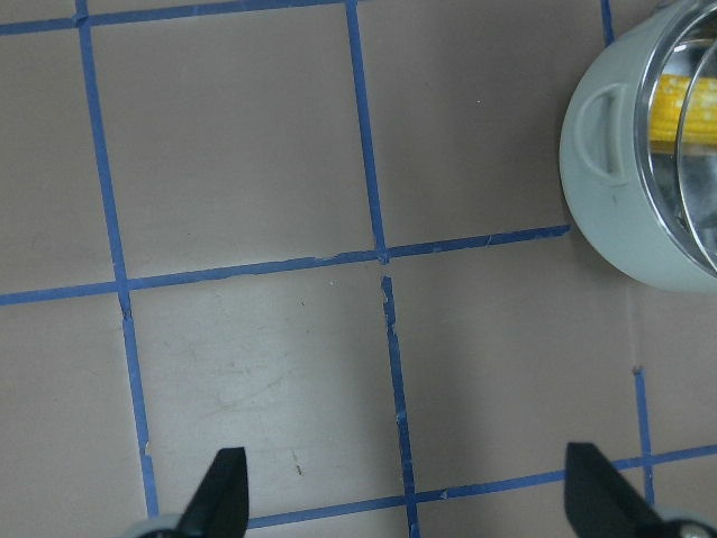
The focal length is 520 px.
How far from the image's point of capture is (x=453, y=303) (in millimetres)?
497

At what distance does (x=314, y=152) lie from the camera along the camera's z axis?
1.584 ft

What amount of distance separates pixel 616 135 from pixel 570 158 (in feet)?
0.23

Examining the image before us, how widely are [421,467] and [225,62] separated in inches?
16.58

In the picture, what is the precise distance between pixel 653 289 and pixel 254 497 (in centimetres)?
43.4

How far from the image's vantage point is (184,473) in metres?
0.48

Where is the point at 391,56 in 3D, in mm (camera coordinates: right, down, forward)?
(31, -197, 484)

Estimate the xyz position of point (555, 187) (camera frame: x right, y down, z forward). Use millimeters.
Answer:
(189, -79, 499)

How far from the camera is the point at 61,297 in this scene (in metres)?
0.47

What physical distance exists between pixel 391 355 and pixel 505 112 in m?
0.25

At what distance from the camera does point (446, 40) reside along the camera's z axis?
0.49 m

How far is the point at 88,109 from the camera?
0.47 meters

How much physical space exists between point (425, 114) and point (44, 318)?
395 mm

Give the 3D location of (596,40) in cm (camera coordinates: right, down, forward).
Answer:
(22.7, -21.8, 49.7)

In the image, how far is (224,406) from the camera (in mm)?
485

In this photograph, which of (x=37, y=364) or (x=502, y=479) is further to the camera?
(x=502, y=479)

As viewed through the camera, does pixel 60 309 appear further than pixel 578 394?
No

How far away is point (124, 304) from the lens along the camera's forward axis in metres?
0.48

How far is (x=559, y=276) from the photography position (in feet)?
1.65

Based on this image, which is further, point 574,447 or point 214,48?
point 214,48

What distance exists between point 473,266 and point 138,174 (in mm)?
320
